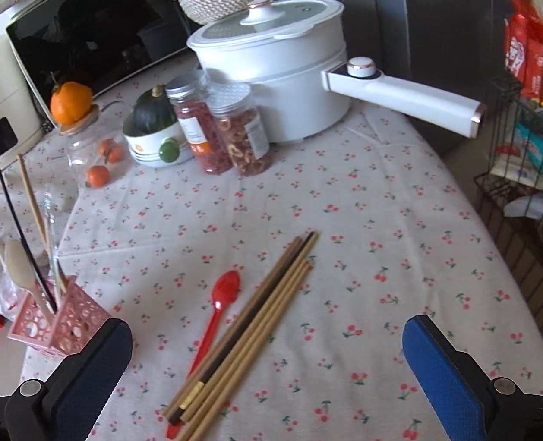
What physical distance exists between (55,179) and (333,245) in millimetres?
646

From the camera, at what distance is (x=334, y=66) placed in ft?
1.295

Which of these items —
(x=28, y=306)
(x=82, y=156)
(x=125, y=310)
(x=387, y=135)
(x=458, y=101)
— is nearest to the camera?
(x=28, y=306)

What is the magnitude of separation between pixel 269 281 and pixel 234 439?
16.1 centimetres

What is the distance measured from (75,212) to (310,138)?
1.394ft

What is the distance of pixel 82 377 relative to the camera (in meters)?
0.072

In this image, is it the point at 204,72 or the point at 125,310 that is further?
the point at 204,72

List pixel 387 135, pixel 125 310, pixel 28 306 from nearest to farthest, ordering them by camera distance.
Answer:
pixel 28 306, pixel 125 310, pixel 387 135

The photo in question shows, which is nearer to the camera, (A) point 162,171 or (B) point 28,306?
(B) point 28,306

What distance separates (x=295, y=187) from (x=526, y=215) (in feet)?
1.165

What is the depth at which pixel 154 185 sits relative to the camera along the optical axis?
488mm

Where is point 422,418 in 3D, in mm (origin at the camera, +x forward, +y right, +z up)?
(196, 120, -156)

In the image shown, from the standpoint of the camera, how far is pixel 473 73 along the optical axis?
26.60 inches

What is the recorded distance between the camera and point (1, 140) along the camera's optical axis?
1.648 feet

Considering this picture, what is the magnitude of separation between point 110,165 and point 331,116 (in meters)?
0.415

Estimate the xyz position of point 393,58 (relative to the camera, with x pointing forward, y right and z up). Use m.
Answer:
(0.545, 0.243, 0.324)

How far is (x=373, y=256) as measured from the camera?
318 mm

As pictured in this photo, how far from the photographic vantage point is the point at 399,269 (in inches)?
11.77

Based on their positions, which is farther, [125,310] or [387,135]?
[387,135]

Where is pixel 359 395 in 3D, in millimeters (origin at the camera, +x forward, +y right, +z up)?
(227, 73, -143)

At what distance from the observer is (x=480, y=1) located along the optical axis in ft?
1.768

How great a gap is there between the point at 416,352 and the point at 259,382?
7.75 inches

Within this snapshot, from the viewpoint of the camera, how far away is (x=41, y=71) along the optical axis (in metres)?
0.451
